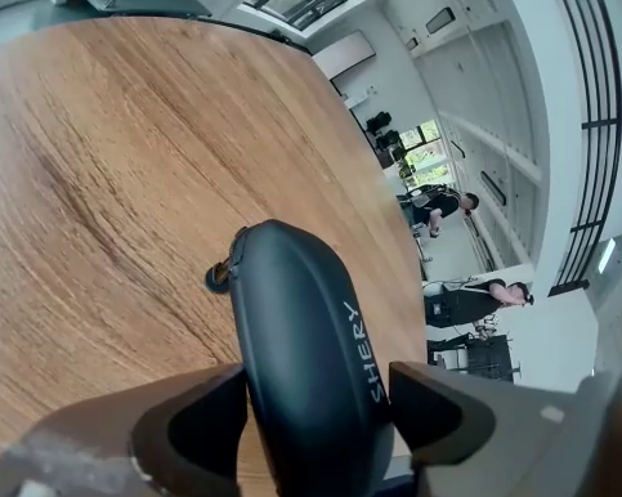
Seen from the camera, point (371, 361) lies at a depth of 0.088 m.
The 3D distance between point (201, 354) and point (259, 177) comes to 0.155 m.
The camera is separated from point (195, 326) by 0.098 m.
